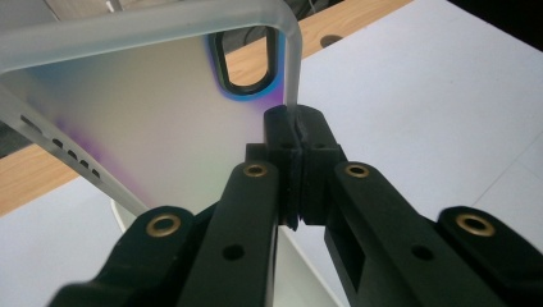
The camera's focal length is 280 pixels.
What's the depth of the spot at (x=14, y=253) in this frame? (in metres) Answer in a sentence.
The camera sees the spot at (x=14, y=253) at a depth of 0.268m.

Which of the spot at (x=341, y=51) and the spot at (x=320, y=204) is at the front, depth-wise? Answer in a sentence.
Of the spot at (x=341, y=51) and the spot at (x=320, y=204), the camera is closer to the spot at (x=320, y=204).

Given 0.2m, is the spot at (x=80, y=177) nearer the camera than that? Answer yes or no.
no

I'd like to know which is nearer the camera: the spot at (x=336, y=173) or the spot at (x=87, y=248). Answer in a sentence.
Checking the spot at (x=336, y=173) against the spot at (x=87, y=248), the one with less depth is the spot at (x=336, y=173).

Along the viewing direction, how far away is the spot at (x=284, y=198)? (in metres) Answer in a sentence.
The spot at (x=284, y=198) has a depth from the camera of 0.092m.

